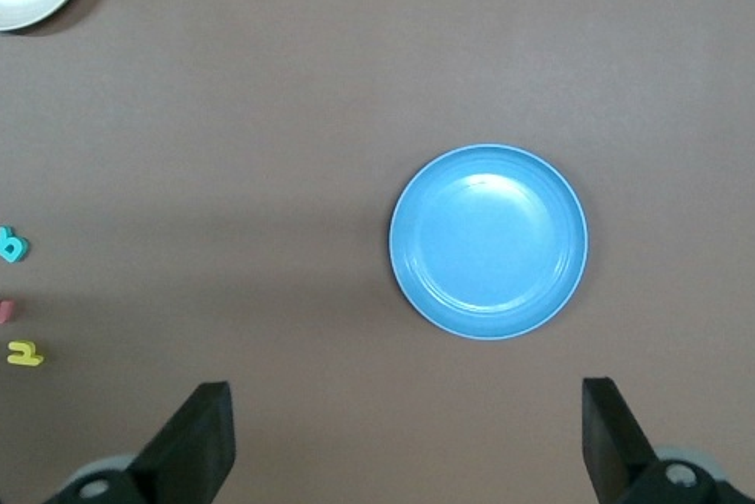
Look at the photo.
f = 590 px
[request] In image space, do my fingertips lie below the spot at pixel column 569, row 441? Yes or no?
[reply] No
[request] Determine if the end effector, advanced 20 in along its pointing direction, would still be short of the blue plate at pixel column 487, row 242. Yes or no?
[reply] No
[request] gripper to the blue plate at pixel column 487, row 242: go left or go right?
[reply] right
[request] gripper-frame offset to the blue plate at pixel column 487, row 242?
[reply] Right 2.2 in, down 2.6 in, forward 17.3 in
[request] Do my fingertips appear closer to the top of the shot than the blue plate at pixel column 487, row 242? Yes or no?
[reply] No
